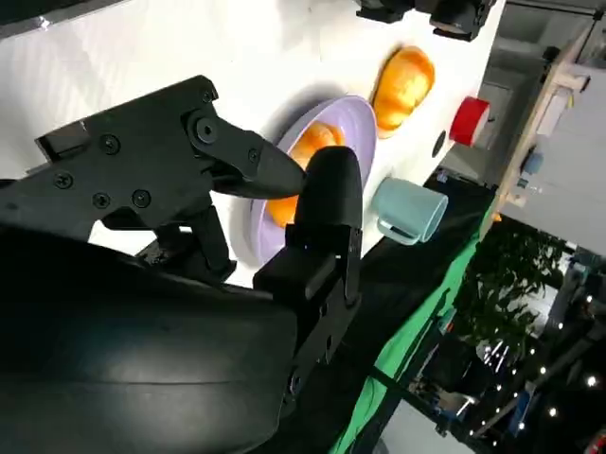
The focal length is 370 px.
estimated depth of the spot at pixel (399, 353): 92.7 cm
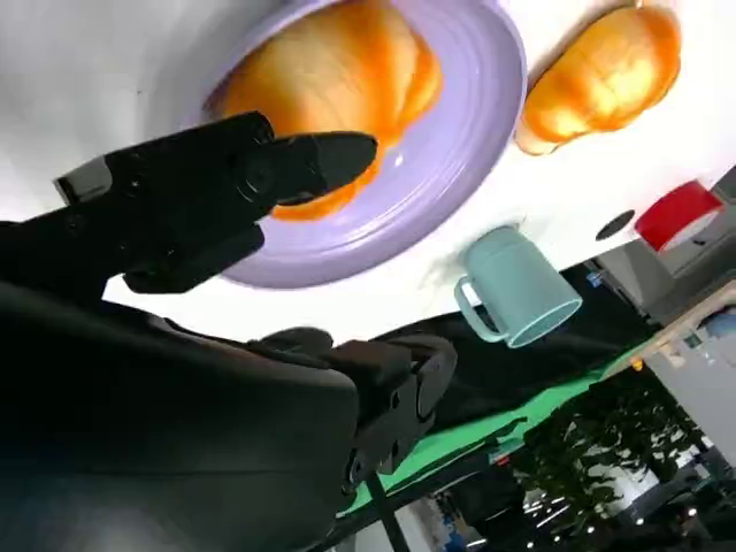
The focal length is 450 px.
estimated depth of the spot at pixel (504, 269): 41.1 cm
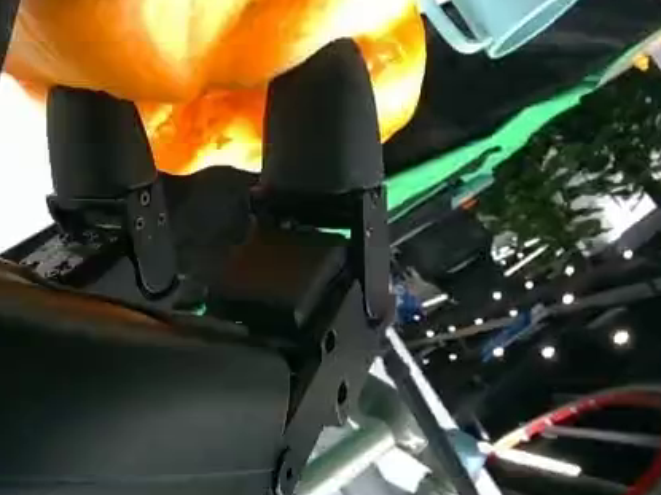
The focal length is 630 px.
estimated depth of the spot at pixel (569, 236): 445.5 cm
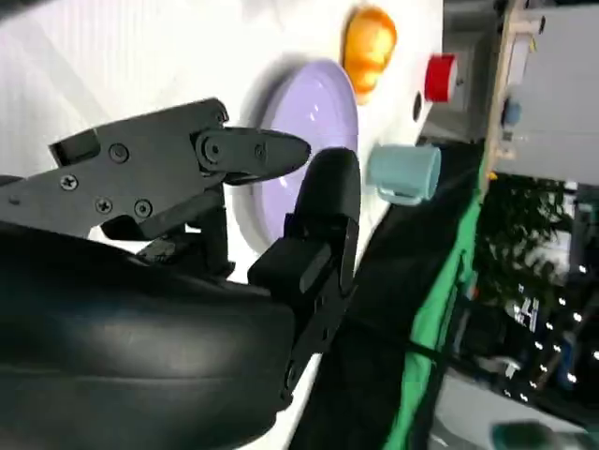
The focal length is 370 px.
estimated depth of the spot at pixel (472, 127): 224.8 cm
